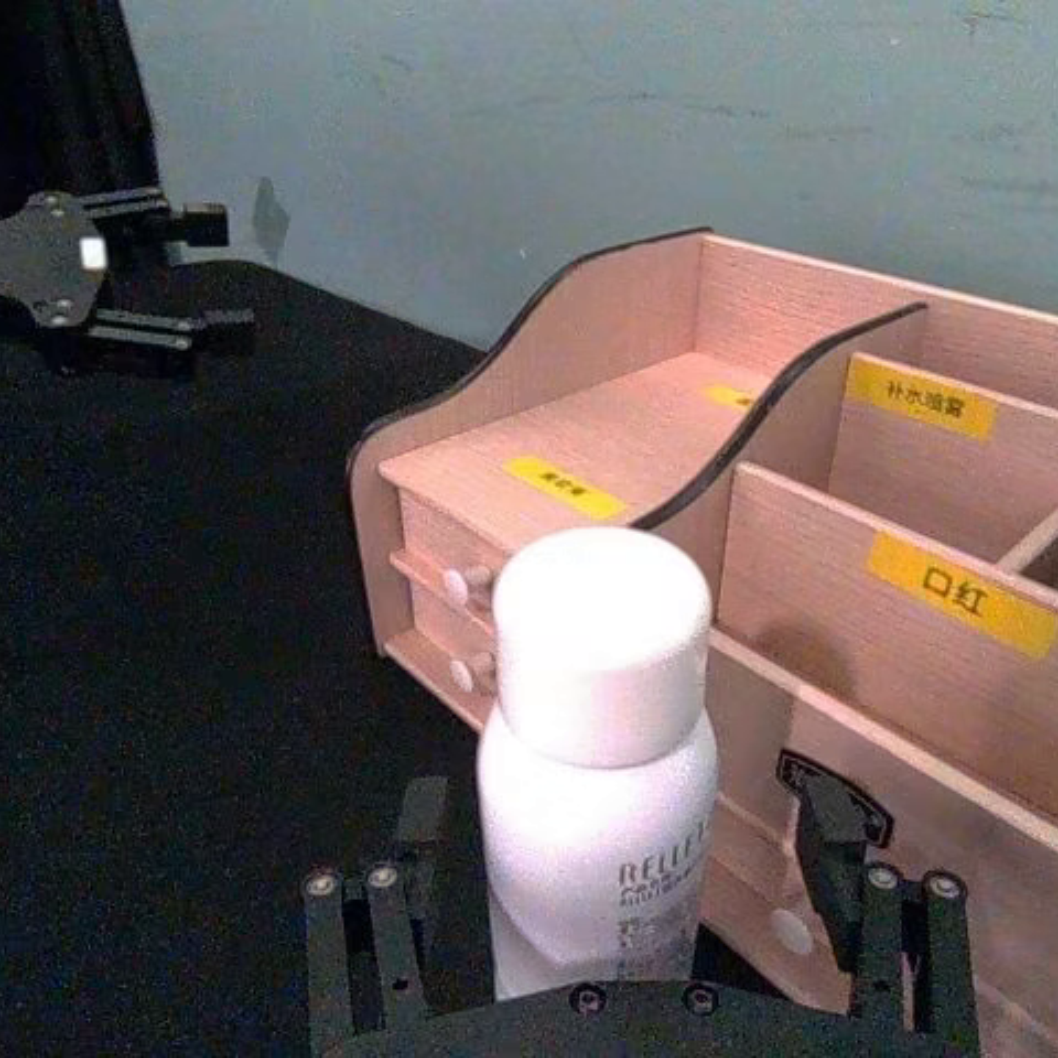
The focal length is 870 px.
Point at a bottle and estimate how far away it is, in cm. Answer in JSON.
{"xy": [598, 750], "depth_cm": 13.5}
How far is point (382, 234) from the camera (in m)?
0.677
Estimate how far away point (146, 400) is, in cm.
55.2
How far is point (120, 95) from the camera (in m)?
0.837
